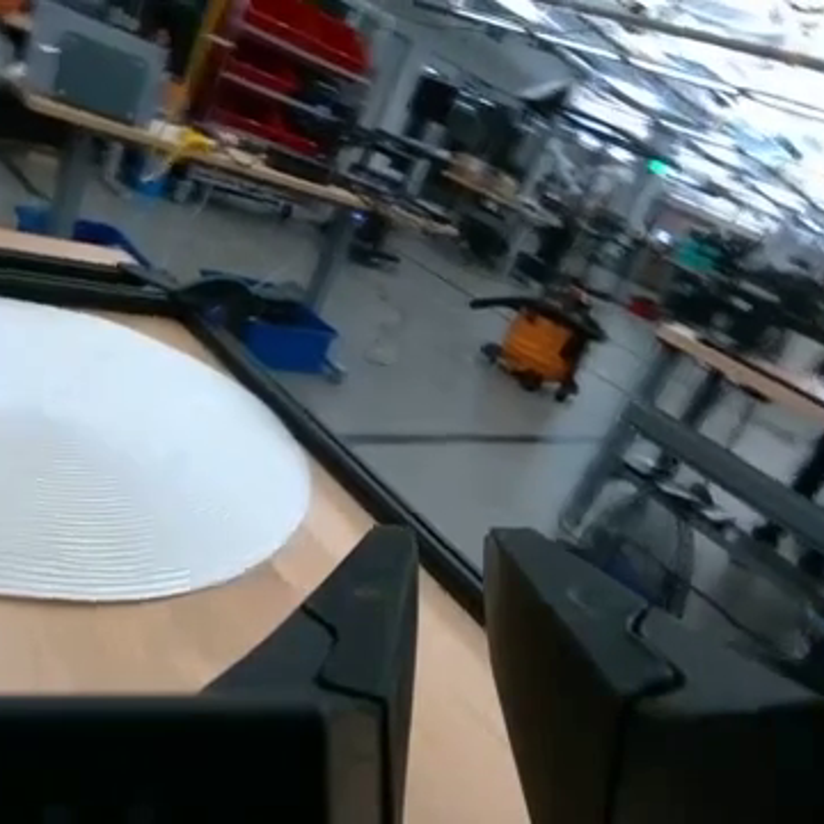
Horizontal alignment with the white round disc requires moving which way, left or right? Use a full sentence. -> Compared with the jaws, the white round disc is off to the left.
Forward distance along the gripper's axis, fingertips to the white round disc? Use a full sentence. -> The axial distance from the jaws to the white round disc is 0.311 m.
